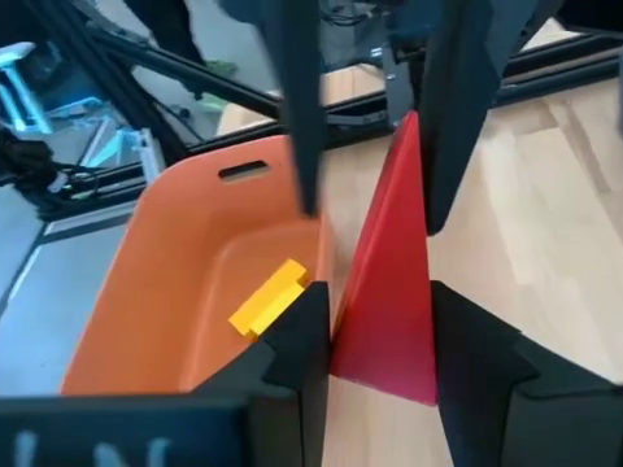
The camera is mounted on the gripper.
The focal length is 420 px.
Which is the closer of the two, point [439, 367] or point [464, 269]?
In this photo, of point [439, 367] and point [464, 269], the one closer to the camera is point [439, 367].
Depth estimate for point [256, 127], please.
The distance between the lens and point [256, 127] is 23.2 inches.
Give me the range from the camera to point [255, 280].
The distance from the camera to point [255, 280] is 17.8 inches.
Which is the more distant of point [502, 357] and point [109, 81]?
Between point [502, 357] and point [109, 81], the one lying at greater depth is point [109, 81].
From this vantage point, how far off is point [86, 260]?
The depth of point [86, 260] is 74.7 inches.
